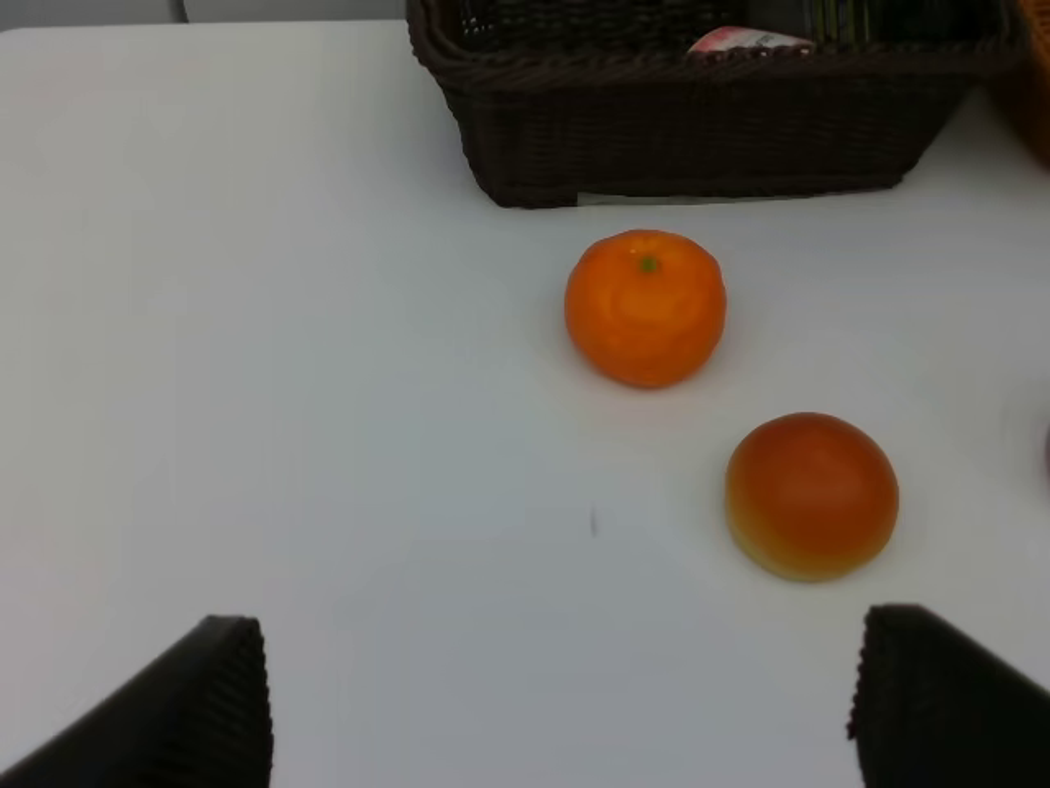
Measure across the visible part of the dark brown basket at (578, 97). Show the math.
True size ≈ 23.1 cm
Edge pixels: (448, 103), (958, 103)
Apparent size = 958 − 448 = 510 px
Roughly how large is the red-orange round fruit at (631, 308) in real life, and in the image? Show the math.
True size ≈ 6.8 cm
Edge pixels: (565, 308), (725, 308)
Apparent size = 725 − 565 = 160 px
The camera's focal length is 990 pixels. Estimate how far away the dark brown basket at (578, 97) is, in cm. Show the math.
Depth = focal length × true size / apparent size = 990 × 23.1 / 510 = 44.8 cm
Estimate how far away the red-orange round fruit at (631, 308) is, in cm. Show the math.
Depth = focal length × true size / apparent size = 990 × 6.8 / 160 = 42.1 cm
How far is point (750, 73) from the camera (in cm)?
42.4
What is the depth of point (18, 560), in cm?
37.9
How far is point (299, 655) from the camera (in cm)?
35.9
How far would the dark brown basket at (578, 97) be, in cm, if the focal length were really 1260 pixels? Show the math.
Depth = focal length × true size / apparent size = 1260 × 23.1 / 510 = 57.1 cm
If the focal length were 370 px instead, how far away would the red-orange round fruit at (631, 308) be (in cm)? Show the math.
Depth = focal length × true size / apparent size = 370 × 6.8 / 160 = 15.7 cm
